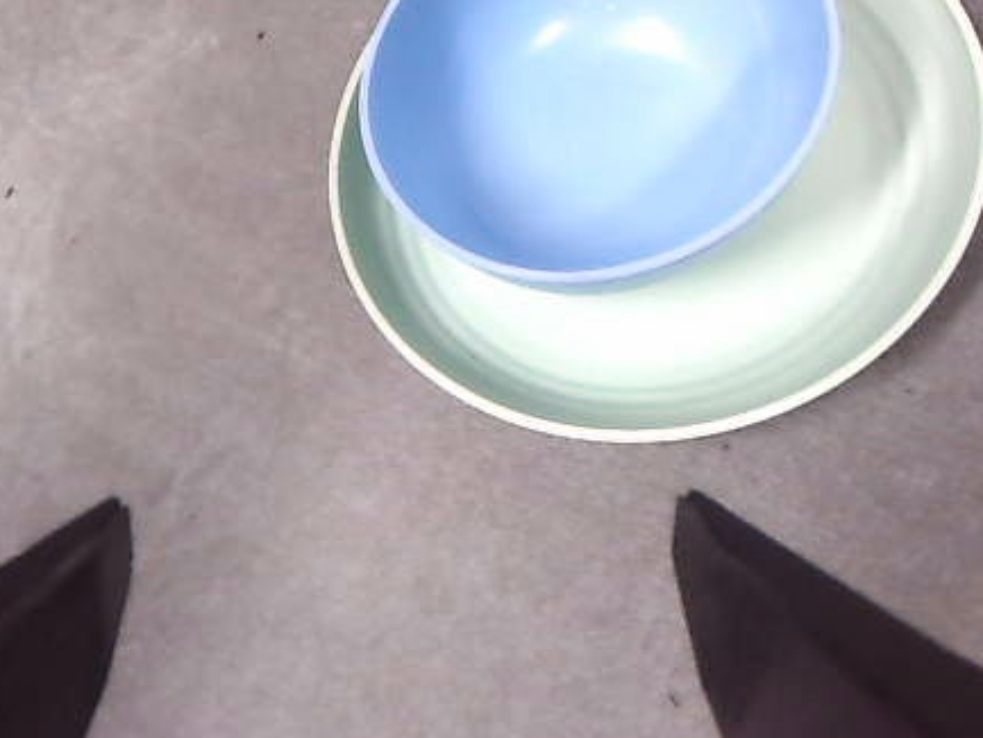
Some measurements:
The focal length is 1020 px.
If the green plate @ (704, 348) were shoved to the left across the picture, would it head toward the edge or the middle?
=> the middle
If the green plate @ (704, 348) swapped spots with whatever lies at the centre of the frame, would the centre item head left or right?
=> right
